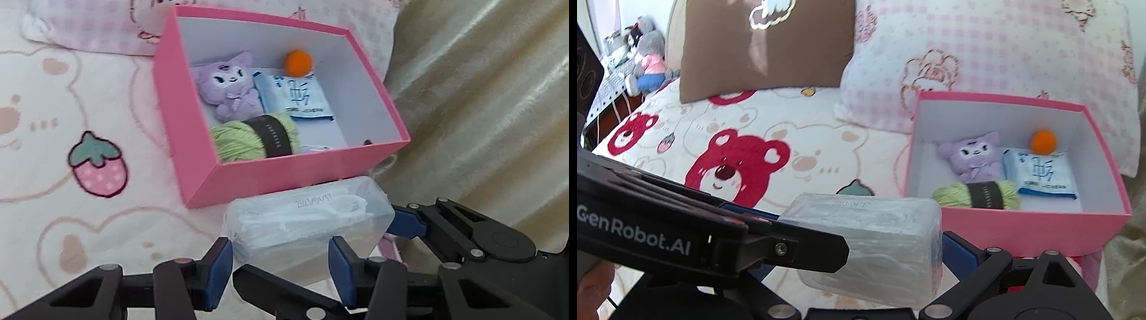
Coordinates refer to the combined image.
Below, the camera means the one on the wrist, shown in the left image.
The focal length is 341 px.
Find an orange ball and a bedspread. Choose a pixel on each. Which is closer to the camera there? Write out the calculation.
Orange ball: pixel (298, 61), depth ≈ 48.6 cm
Bedspread: pixel (26, 169), depth ≈ 27.4 cm
Depths: 27.4 < 48.6
Answer: bedspread
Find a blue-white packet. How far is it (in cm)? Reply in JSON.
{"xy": [296, 98], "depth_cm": 49.3}
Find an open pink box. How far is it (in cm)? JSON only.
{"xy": [185, 122], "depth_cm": 32.5}
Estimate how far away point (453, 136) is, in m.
0.692
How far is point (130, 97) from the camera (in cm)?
37.9
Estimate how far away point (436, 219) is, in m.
0.180
